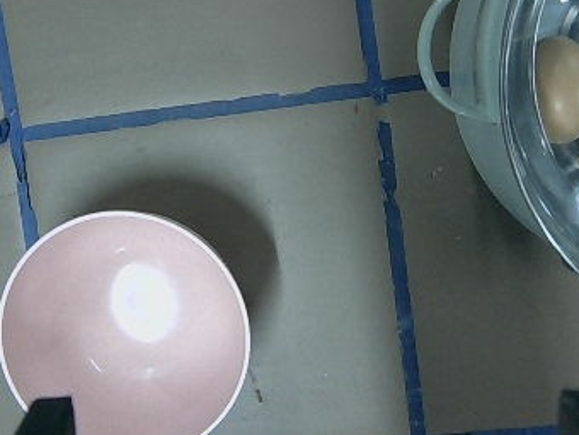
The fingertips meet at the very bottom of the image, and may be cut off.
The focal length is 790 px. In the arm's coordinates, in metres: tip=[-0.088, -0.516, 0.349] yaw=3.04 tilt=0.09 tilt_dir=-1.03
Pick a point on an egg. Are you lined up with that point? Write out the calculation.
Egg: at (569, 89)
Spot straight below the gripper: (304, 196)
Error right in the picture ~ 0.142 m
Error up in the picture ~ 0.066 m
Picture right, in the arm's axes = (cos(yaw), sin(yaw)) = (cos(3.04), sin(3.04)) = (-0.995, 0.101)
Picture up, in the arm's axes = (-sin(yaw), cos(yaw)) = (-0.101, -0.995)
Move = error right * picture right + error up * picture up = 0.142 * (-0.995, 0.101) + 0.066 * (-0.101, -0.995) = (-0.148, -0.051) m
Goal = tip + move = (-0.088, -0.516) + (-0.148, -0.051) = (-0.236, -0.567) m
Distance to move = sqrt((-0.148)**2 + (-0.051)**2) = 0.157 m
Lined up (within 0.02 m)? 0.157 >= 0.02, so no
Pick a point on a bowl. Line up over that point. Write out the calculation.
Bowl: at (121, 319)
Spot straight below the gripper: (304, 196)
Error right in the picture ~ -0.122 m
Error up in the picture ~ -0.080 m
Picture right, in the arm's axes = (cos(yaw), sin(yaw)) = (cos(3.04), sin(3.04)) = (-0.995, 0.101)
Picture up, in the arm's axes = (-sin(yaw), cos(yaw)) = (-0.101, -0.995)
Move = error right * picture right + error up * picture up = -0.122 * (-0.995, 0.101) + (-0.080) * (-0.101, -0.995) = (0.129, 0.067) m
Goal = tip + move = (-0.088, -0.516) + (0.129, 0.067) = (0.041, -0.449) m
Distance to move = sqrt(0.129**2 + 0.067**2) = 0.145 m
Lined up before moving (within 0.02 m)? 0.145 >= 0.02, so no
